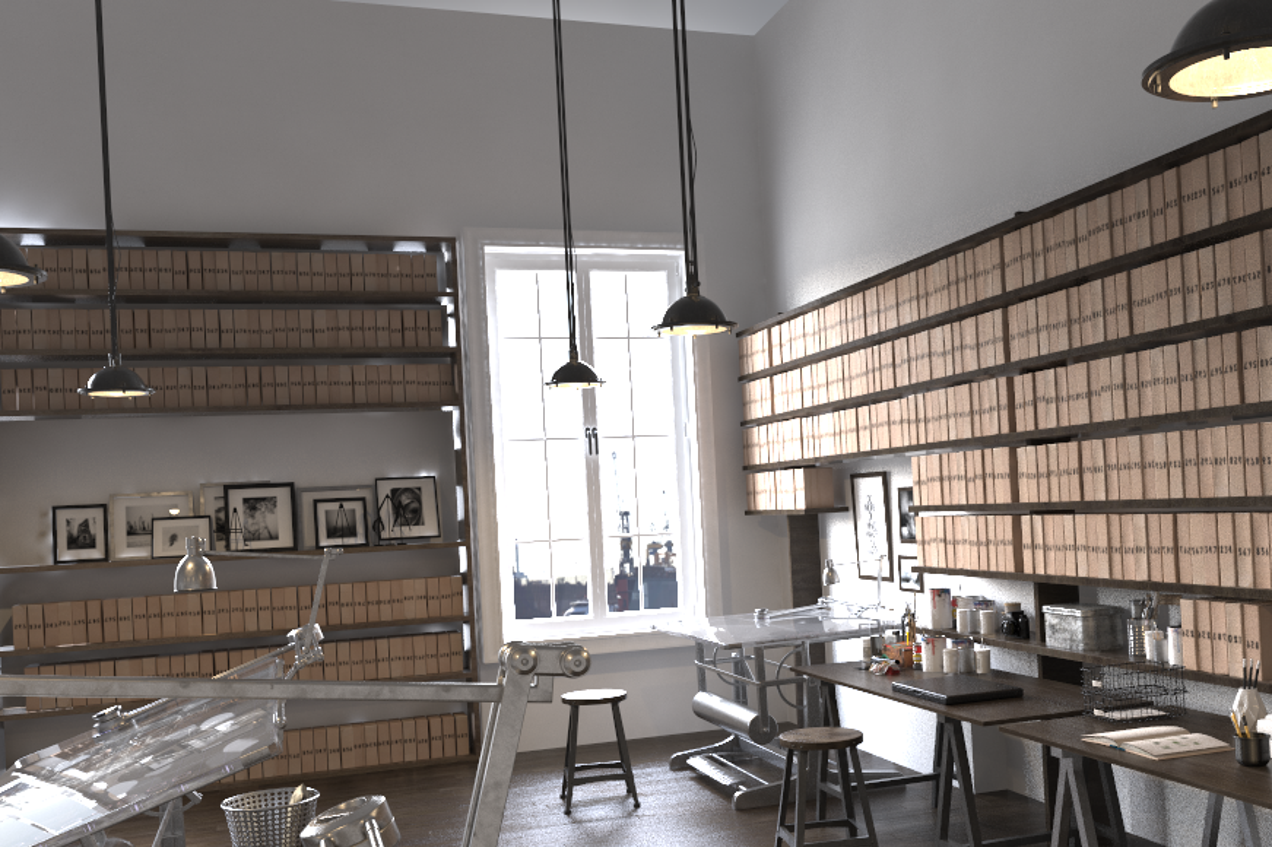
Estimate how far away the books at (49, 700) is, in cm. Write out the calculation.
Opposite edges: (47, 665), (48, 710)
Actual size ≈ 24.1 cm
Apparent size = √((48 - 47)² + (710 - 665)²) = 45 px
Focal length ≈ 1290 px
Distance from the camera = focal length · actual size / apparent size = 1290 · 24.1 / 45 = 690.9 cm
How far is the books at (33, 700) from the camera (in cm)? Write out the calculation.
Opposite edges: (32, 665), (34, 712)
Actual size ≈ 24.8 cm
Apparent size = √((34 - 32)² + (712 - 665)²) = 47 px
Distance from the camera = focal length · actual size / apparent size = 1290 · 24.8 / 47 = 680.7 cm
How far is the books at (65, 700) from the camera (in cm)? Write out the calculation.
Opposite edges: (62, 663), (64, 709)
Actual size ≈ 24.1 cm
Apparent size = √((64 - 62)² + (709 - 663)²) = 46 px
Distance from the camera = focal length · actual size / apparent size = 1290 · 24.1 / 46 = 675.8 cm
